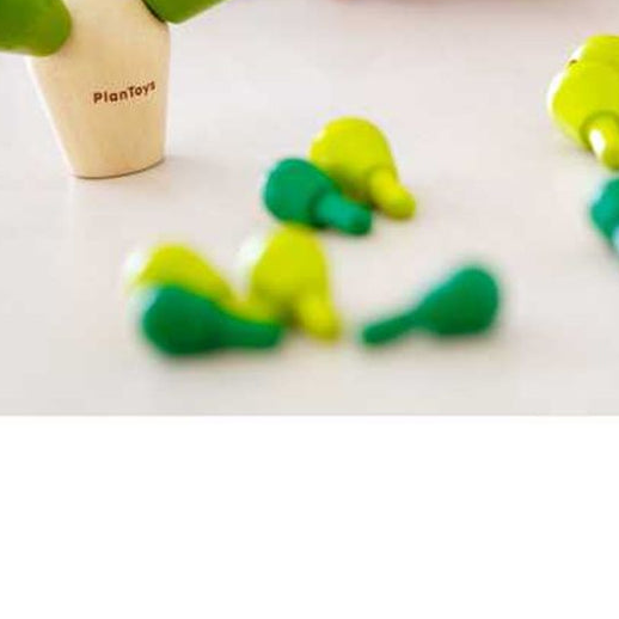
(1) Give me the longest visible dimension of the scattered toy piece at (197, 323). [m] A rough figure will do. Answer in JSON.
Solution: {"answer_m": 0.04}
